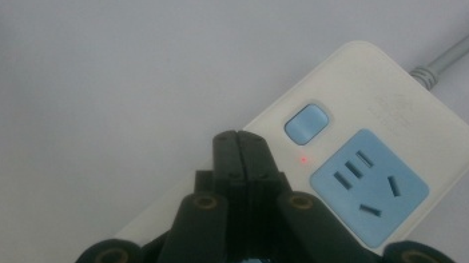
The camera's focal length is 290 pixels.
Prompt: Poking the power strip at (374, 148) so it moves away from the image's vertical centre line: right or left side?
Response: Left.

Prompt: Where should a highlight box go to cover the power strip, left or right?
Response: Right.

